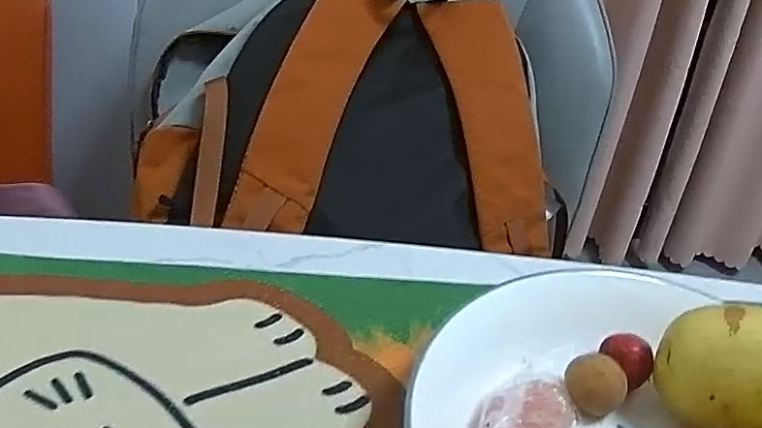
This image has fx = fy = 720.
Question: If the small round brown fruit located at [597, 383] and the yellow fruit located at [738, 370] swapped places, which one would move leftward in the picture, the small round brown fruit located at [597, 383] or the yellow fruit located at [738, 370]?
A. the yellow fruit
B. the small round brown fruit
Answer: A.

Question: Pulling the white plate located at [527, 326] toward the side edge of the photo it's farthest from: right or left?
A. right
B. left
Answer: B.

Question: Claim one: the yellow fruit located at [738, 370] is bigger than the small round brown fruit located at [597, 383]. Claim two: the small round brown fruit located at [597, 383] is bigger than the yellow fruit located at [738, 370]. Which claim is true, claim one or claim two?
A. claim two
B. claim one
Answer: B.

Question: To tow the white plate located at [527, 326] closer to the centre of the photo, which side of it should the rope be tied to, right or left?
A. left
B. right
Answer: A.

